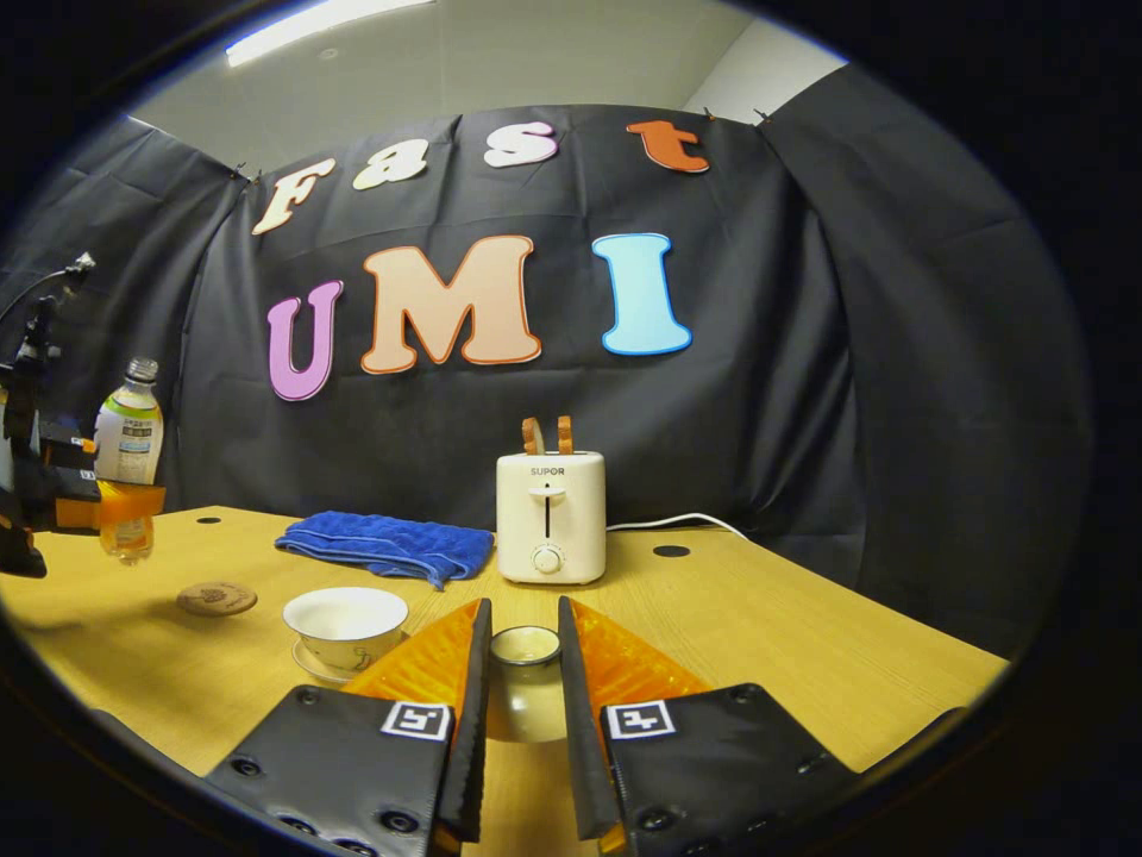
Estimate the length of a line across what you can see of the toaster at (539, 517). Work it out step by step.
Actual span ≈ 12.4 cm
Edge pixels: (496, 517), (604, 517)
Span in the image = 604 - 496 = 108 px
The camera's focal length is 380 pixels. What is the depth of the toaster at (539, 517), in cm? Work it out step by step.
Depth = focal length × actual span / span in the image = 380 × 12.4 / 108 = 43.6 cm
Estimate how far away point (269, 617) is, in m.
0.27
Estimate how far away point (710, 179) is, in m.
0.64
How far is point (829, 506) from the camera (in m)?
0.56
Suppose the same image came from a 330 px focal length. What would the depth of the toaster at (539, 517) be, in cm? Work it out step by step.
Depth = focal length × actual span / span in the image = 330 × 12.4 / 108 = 37.9 cm
